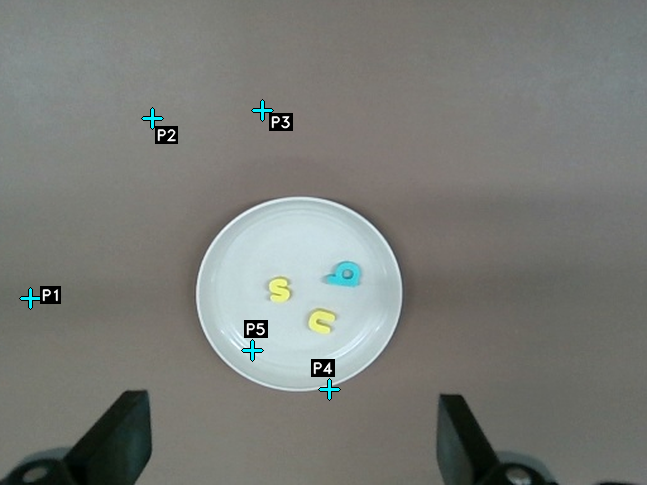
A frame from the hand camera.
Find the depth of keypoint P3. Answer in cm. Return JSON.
{"result_cm": 45.4}
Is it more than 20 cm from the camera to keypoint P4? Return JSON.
{"result": true}
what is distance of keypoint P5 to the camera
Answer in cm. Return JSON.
{"result_cm": 50.3}
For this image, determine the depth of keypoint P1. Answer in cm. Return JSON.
{"result_cm": 49.2}
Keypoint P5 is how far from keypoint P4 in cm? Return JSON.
{"result_cm": 9.5}
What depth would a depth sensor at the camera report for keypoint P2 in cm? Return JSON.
{"result_cm": 45.3}
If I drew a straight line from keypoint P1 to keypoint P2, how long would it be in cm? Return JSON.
{"result_cm": 22.1}
